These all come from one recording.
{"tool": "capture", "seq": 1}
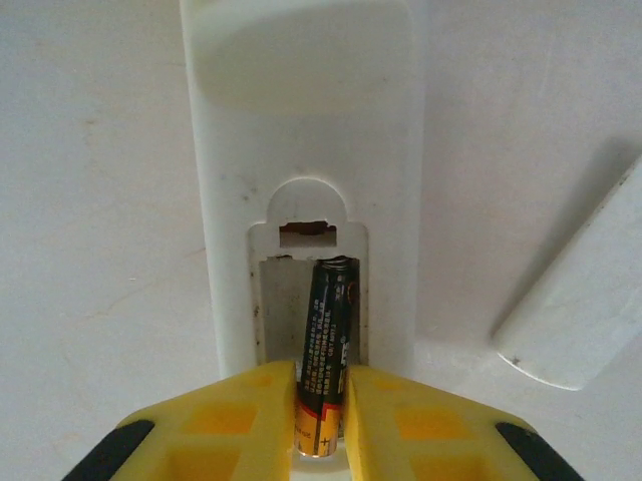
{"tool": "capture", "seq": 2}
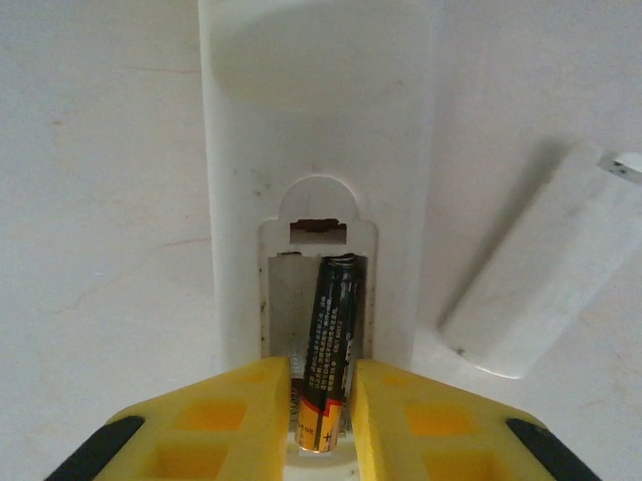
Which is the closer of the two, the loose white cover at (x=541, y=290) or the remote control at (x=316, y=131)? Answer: remote control
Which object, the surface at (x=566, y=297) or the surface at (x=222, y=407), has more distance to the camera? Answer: surface at (x=566, y=297)
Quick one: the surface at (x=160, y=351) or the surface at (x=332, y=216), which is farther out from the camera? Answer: surface at (x=160, y=351)
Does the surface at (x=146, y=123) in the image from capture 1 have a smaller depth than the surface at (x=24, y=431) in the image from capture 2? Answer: Yes
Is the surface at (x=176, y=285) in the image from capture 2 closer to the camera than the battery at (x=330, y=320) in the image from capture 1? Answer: No
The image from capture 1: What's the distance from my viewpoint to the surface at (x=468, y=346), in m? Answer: 0.103
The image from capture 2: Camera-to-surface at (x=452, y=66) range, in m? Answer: 0.090
